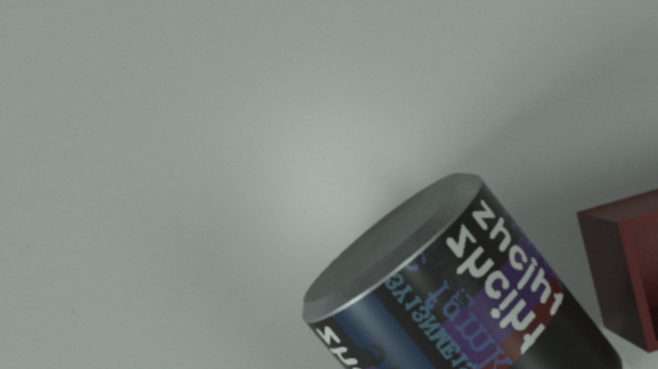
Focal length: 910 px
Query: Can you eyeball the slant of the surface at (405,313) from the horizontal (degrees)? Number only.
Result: 13
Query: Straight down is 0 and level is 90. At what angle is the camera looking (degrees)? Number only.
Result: 4
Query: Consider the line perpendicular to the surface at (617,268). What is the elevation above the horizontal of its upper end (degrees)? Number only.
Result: 0
